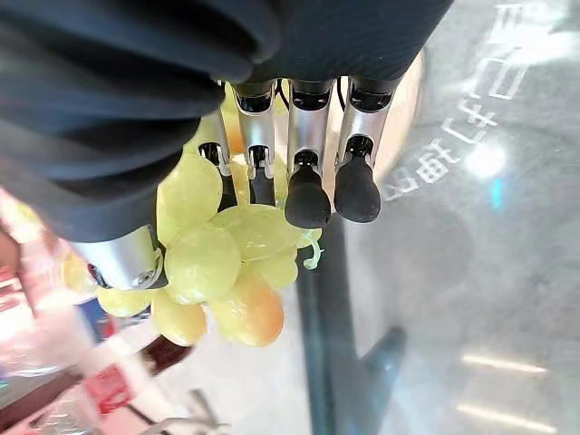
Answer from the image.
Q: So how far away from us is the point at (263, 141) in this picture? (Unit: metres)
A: Looks like 0.134 m.
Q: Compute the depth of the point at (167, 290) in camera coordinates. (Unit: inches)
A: Around 4.4 in.
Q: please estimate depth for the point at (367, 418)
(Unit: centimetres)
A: It's 30.7 cm away.
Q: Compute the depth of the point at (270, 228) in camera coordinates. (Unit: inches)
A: The depth is 4.8 in.
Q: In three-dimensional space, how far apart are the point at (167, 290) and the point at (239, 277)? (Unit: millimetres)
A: 28 mm or so.
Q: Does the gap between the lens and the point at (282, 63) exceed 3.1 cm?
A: Yes.
